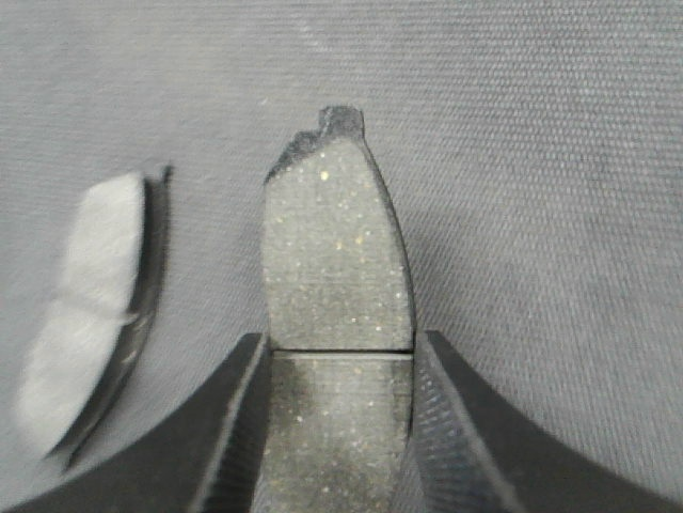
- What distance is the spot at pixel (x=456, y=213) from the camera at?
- The scene depth at the spot at pixel (x=456, y=213) is 159 mm.
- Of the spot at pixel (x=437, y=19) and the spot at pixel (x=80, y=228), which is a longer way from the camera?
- Measured from the camera, the farther of the spot at pixel (x=437, y=19) and the spot at pixel (x=80, y=228) is the spot at pixel (x=80, y=228).
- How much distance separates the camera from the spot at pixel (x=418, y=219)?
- The camera is separated from the spot at pixel (x=418, y=219) by 162 mm.
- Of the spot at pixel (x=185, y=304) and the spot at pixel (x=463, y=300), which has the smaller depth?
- When the spot at pixel (x=185, y=304) and the spot at pixel (x=463, y=300) are compared by distance to the camera, the closer is the spot at pixel (x=463, y=300).
